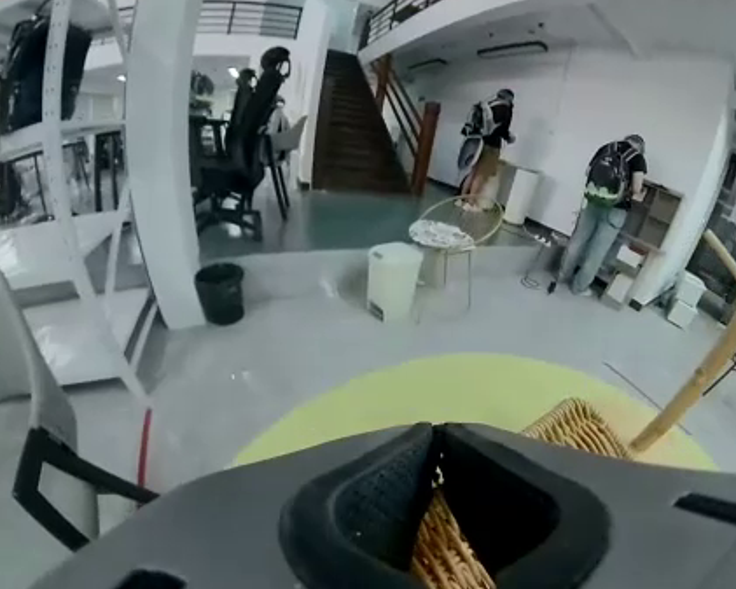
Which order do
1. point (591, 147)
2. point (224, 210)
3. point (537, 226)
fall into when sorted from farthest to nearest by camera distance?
point (537, 226), point (591, 147), point (224, 210)

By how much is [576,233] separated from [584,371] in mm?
1469

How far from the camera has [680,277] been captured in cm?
186.8

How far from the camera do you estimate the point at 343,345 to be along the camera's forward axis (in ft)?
4.554

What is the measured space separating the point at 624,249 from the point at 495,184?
203.4 centimetres

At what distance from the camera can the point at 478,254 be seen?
2.009 m

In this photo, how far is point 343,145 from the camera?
3428 millimetres

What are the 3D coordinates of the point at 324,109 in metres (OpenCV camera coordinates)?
(-0.560, -1.997, 2.591)

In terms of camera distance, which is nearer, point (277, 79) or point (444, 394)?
point (444, 394)

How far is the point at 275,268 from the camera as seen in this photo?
1555 mm

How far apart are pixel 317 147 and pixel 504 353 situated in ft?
9.270

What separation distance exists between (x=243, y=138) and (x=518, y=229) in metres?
2.806

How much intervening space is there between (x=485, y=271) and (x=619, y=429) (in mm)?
2109

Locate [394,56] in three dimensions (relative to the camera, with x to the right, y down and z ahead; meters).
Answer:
(0.236, -4.363, 3.890)

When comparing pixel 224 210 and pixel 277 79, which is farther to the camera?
pixel 224 210

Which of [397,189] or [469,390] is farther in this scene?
[397,189]

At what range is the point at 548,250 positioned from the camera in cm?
231.8

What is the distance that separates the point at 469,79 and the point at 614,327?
437.0 centimetres

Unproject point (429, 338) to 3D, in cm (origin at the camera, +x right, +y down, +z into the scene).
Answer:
(34.2, 25.2, 146.0)

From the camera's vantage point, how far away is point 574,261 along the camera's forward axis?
2036 millimetres

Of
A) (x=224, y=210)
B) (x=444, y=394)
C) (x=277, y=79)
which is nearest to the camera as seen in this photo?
(x=444, y=394)

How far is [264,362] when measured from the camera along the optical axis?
1256 millimetres

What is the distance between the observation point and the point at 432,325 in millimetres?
1551
